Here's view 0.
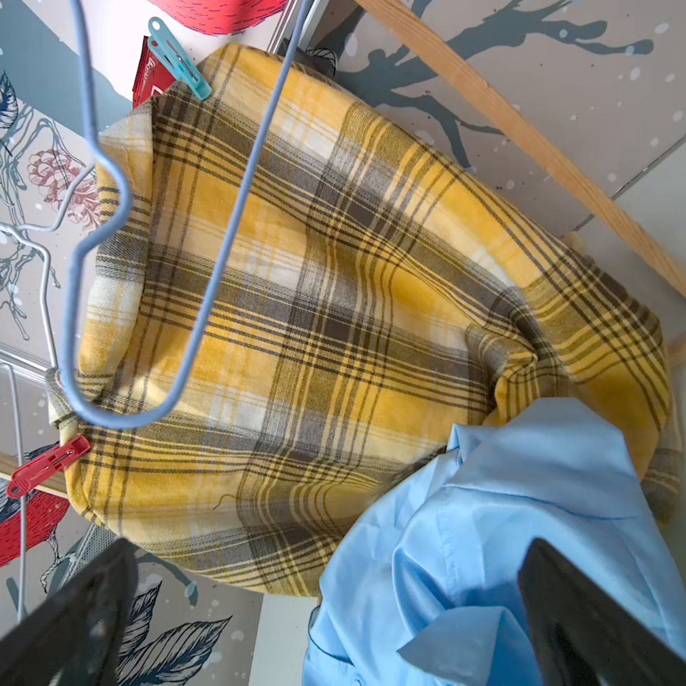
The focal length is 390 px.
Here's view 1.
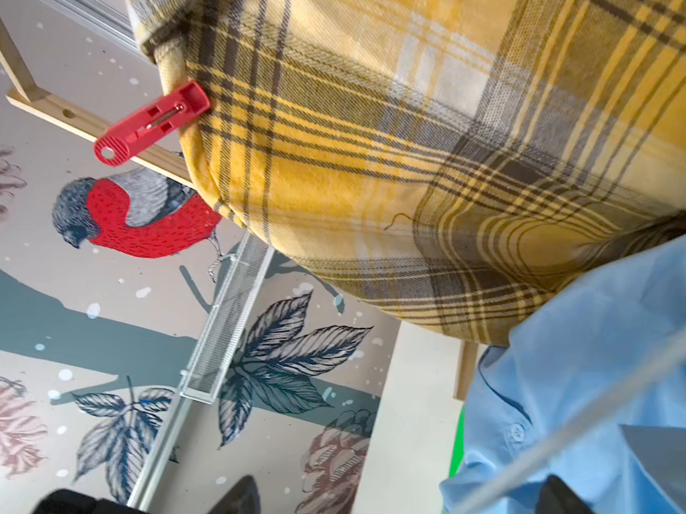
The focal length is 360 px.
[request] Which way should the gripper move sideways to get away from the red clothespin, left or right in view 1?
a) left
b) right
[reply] b
